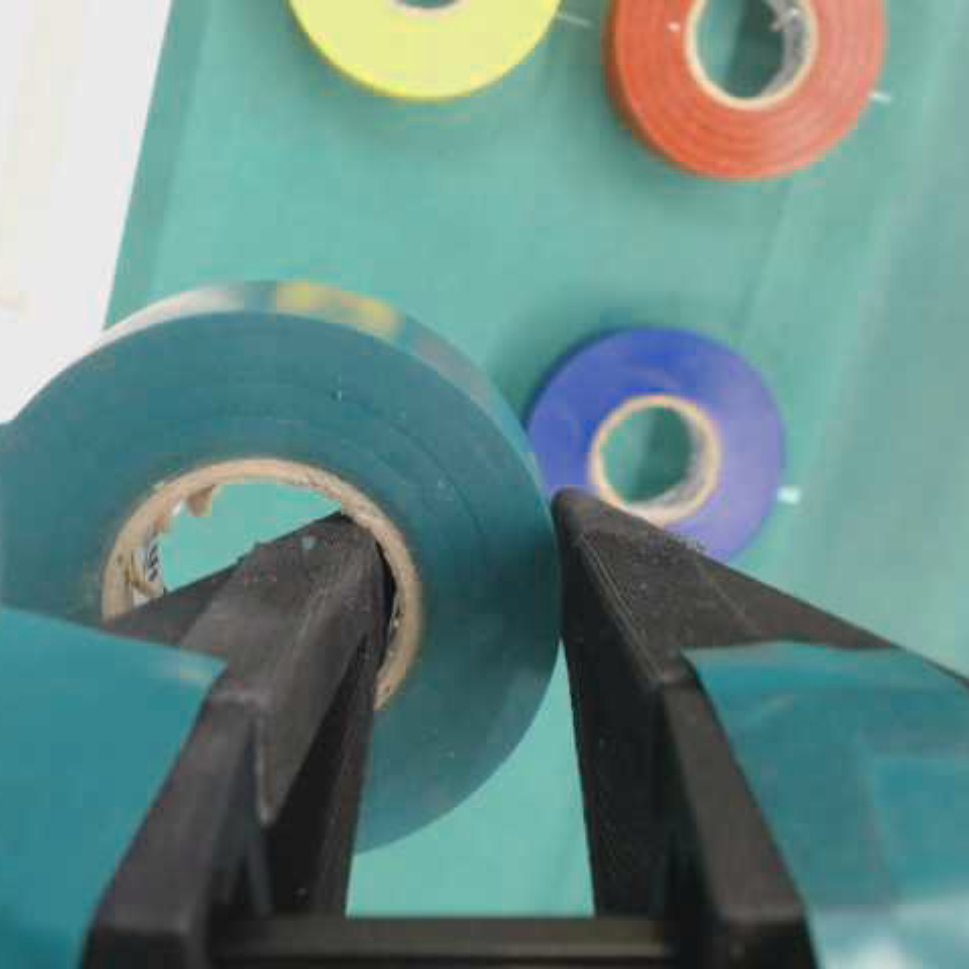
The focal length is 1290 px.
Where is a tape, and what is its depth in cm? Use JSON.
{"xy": [634, 372], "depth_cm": 36.4}
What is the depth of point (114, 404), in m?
0.14
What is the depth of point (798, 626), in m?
0.11
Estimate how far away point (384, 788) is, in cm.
15.7
